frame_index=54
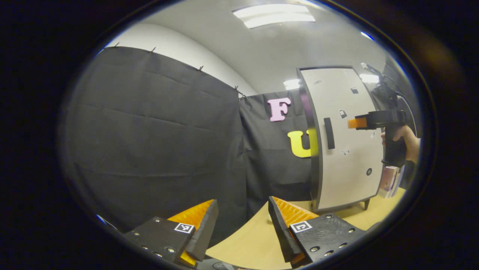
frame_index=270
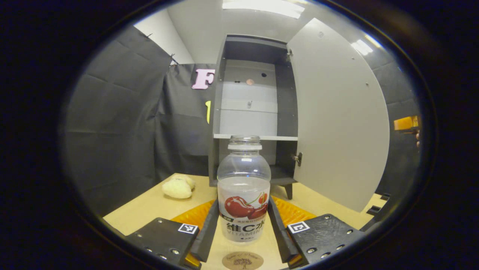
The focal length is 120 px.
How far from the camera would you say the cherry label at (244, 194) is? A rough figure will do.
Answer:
10 cm
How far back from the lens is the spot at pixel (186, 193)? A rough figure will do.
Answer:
43 cm
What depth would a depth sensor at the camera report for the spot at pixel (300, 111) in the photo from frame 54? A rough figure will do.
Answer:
118 cm
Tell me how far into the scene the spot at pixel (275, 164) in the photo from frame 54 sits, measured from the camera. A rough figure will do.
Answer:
102 cm
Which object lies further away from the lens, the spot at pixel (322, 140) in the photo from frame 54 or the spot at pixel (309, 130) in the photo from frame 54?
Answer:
the spot at pixel (309, 130) in the photo from frame 54
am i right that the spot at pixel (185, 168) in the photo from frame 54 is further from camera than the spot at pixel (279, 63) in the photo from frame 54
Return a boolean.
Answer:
false
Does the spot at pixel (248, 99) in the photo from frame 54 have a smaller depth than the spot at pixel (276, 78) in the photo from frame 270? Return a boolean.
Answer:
false
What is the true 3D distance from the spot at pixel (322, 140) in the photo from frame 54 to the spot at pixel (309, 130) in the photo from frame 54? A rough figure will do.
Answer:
20 cm
